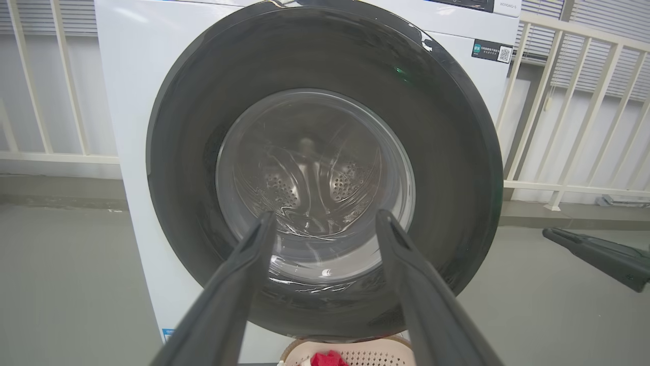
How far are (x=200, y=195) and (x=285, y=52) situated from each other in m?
0.257

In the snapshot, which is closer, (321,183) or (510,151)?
(321,183)

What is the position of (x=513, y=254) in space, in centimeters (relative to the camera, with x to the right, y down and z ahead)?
(92.7, 29.1, 119.3)

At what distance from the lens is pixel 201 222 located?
0.412m

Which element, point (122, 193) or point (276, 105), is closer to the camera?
point (276, 105)

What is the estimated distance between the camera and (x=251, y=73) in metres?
0.321

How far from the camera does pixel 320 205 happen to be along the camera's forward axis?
0.484 metres

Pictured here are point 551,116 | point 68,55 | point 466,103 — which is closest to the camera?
point 466,103

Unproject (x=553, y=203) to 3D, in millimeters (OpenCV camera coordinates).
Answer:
(1448, 46, 1520)

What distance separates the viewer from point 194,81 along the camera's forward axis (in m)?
0.311

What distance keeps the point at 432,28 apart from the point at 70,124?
1.464 m

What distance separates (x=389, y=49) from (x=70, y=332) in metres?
1.012

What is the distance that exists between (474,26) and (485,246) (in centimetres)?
32.8

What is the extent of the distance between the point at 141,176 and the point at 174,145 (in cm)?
10.2

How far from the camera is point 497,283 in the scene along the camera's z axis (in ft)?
3.237

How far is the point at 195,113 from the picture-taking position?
337 mm

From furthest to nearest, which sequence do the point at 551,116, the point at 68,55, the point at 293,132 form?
1. the point at 551,116
2. the point at 68,55
3. the point at 293,132

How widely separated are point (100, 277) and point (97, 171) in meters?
0.644

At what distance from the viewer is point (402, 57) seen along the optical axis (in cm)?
28.2

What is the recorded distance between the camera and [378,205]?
0.463 m

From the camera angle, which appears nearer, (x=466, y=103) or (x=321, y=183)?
(x=466, y=103)

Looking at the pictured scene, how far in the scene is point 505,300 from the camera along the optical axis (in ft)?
2.924

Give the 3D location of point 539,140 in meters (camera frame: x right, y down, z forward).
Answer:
(1.321, -0.346, 1.482)
